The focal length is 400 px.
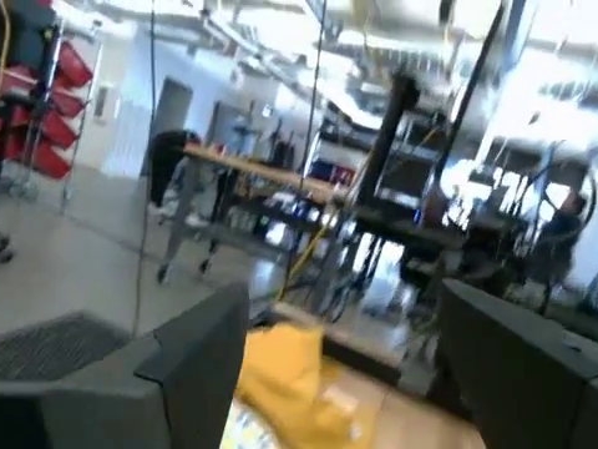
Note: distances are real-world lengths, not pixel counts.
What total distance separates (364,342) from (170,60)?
15.092 feet

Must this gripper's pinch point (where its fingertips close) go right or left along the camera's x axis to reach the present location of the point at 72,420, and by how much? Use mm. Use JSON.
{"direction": "left", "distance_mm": 33}

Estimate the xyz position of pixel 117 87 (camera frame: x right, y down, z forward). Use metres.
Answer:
(-2.065, -1.555, 4.624)

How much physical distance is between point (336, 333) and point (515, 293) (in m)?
0.428

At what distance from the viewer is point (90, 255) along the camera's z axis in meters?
3.034

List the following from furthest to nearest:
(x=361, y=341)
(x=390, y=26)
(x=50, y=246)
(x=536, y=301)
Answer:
1. (x=390, y=26)
2. (x=50, y=246)
3. (x=361, y=341)
4. (x=536, y=301)

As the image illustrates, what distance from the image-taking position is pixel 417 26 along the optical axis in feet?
12.219

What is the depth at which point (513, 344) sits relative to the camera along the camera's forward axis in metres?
0.071

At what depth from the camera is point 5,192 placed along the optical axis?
3835 mm

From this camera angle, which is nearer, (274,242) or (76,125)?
(274,242)

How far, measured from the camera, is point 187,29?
4558 mm

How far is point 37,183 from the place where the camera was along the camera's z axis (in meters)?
4.139

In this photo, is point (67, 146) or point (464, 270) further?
point (67, 146)

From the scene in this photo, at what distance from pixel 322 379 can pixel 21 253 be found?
2.784 meters

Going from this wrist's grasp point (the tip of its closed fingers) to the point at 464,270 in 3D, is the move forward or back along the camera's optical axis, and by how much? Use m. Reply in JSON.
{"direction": "forward", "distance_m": 0.393}

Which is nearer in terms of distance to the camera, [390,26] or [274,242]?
[274,242]

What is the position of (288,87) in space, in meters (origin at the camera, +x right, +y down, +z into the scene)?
(-0.120, -1.576, 4.679)

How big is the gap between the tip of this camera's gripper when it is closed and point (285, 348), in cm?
52.6

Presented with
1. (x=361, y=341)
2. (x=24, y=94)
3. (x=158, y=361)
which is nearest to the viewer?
(x=158, y=361)

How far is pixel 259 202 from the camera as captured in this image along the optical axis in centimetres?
316.0

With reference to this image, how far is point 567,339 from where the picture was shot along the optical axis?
69 millimetres

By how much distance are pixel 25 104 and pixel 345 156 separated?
6.747 feet

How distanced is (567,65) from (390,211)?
3272 millimetres

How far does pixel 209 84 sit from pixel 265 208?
2307mm

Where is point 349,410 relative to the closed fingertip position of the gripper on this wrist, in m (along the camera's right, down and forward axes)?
(0.063, 0.256, 0.482)

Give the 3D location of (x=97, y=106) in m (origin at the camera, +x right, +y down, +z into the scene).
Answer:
(-2.287, -1.338, 4.614)

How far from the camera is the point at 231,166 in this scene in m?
2.895
